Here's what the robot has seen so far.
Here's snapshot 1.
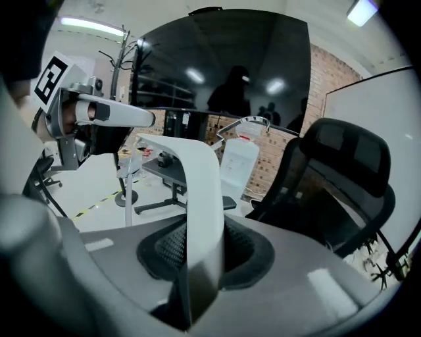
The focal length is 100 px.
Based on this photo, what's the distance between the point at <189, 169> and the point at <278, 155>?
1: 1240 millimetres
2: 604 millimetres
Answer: 1
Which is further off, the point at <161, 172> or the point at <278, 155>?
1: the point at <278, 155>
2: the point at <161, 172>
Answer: 1
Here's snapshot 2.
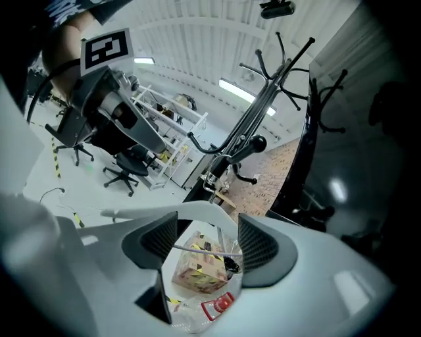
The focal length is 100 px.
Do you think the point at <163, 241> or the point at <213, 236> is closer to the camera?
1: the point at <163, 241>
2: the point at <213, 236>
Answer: 1
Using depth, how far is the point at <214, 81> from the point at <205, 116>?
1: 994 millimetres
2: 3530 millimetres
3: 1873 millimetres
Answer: 1
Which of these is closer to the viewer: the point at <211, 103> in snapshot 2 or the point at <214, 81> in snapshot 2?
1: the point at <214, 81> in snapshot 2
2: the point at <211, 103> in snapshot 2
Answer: 1
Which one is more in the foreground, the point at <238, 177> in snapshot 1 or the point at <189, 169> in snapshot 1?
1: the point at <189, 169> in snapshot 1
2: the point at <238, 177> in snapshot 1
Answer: 1
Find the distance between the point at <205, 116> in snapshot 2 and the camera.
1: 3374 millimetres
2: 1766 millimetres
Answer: 2
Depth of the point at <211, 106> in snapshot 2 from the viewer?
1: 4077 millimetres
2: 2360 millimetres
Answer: 2
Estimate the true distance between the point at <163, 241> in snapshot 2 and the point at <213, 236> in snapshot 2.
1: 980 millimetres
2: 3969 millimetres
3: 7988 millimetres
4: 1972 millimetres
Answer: 4
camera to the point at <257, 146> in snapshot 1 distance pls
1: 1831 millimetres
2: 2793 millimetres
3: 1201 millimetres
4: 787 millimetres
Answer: 4
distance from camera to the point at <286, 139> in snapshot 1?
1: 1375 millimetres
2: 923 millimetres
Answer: 2
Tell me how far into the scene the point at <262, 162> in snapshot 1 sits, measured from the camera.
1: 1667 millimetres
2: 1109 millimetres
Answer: 2
